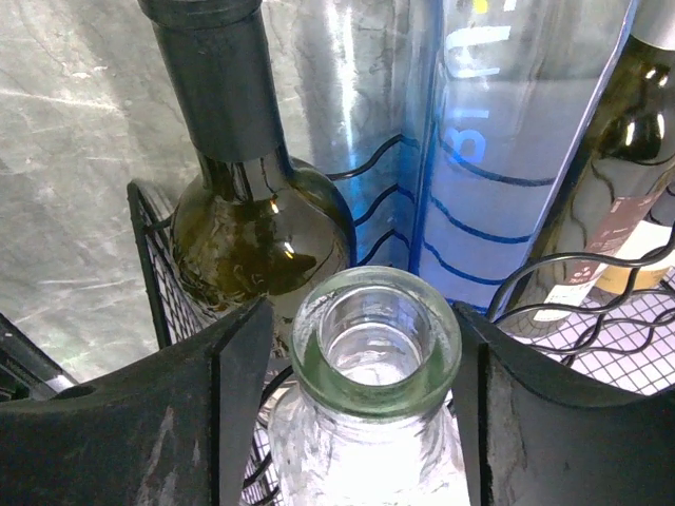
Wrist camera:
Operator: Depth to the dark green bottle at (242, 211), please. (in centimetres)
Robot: 15.6
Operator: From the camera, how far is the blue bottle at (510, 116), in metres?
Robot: 0.149
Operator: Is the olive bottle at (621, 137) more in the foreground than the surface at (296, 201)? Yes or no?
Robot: no
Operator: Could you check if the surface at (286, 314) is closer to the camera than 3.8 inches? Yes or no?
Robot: no
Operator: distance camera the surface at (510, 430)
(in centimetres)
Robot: 7.0
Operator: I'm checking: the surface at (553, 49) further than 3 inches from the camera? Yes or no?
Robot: yes
